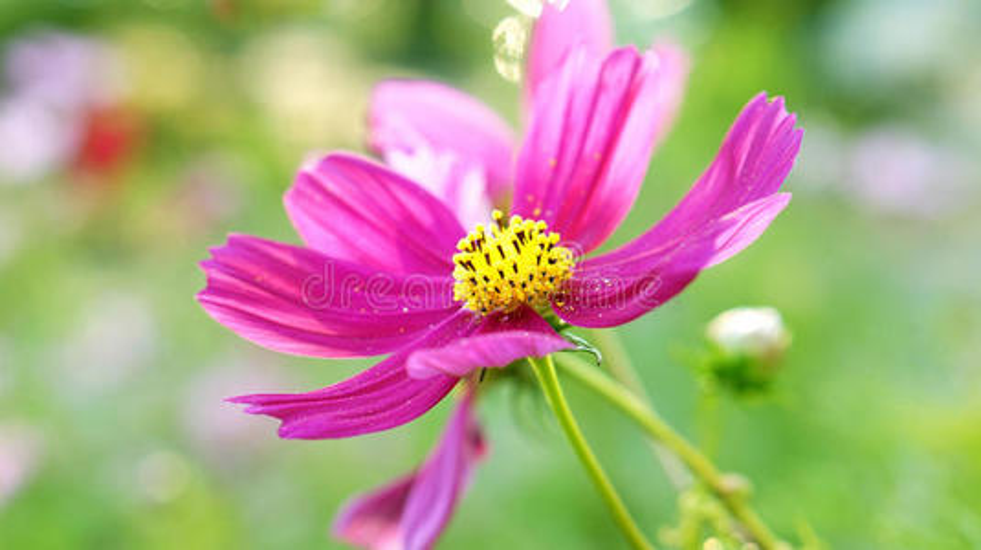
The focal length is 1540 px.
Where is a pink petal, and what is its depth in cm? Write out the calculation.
Position in the image: (318, 301)
Endpoints: (208, 285), (450, 316)
Apparent span = sqrt((450 - 208)^2 + (316 - 285)^2) = 244 px
Real span ≈ 2.8 cm
Depth = focal length * real span / apparent span = 1540 * 2.8 / 244 = 17.7 cm
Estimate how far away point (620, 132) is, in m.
0.183
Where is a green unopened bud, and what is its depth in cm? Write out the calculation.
Position in the image: (747, 347)
Endpoints: (728, 387), (765, 308)
Apparent span = sqrt((765 - 728)^2 + (387 - 308)^2) = 87 px
Real span ≈ 1.1 cm
Depth = focal length * real span / apparent span = 1540 * 1.1 / 87 = 19.5 cm
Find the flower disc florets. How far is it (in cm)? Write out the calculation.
Position in the image: (508, 264)
Endpoints: (453, 277), (571, 252)
Apparent span = sqrt((571 - 453)^2 + (277 - 252)^2) = 121 px
Real span ≈ 1.5 cm
Depth = focal length * real span / apparent span = 1540 * 1.5 / 121 = 19.1 cm
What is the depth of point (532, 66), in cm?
20.3
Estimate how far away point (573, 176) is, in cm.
18.8
